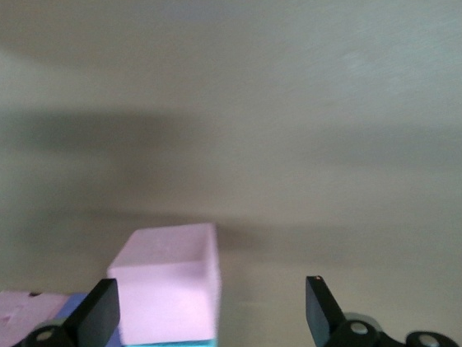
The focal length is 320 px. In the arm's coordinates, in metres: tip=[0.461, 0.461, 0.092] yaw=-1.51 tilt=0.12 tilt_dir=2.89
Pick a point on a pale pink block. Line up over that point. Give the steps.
Pale pink block: at (7, 318)
Going straight down, the gripper lands at: (223, 213)
Error right in the image ≈ -0.166 m
Error up in the image ≈ -0.073 m
Image right, in the arm's axes = (cos(yaw), sin(yaw)) = (cos(-1.51), sin(-1.51)) = (0.061, -0.998)
Image up, in the arm's axes = (-sin(yaw), cos(yaw)) = (0.998, 0.061)
Move = error right * image right + error up * image up = -0.166 * (0.061, -0.998) + (-0.073) * (0.998, 0.061) = (-0.083, 0.161) m
Goal = tip + move = (0.461, 0.461) + (-0.083, 0.161) = (0.378, 0.622) m
Distance to move = sqrt((-0.083)^2 + 0.161^2) = 0.181 m
Lined up to begin with (within 0.02 m)? 0.181 >= 0.02, so no
